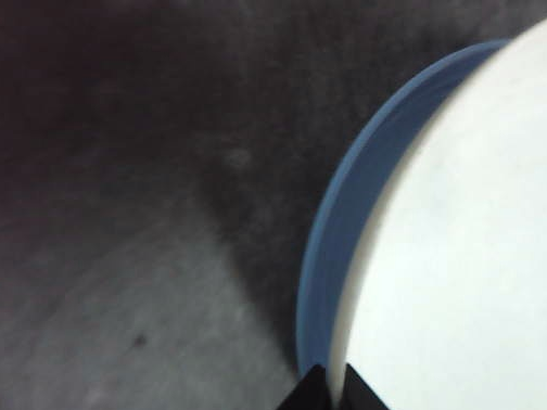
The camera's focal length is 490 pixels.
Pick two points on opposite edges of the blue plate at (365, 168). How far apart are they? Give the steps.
Actual span ≈ 12.7 cm
Opposite edges: (296, 330), (449, 55)
Apparent span = √((449 - 296)² + (330 - 55)²) = 315 px
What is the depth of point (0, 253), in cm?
14.4
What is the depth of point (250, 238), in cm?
17.9
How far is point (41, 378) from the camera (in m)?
0.154
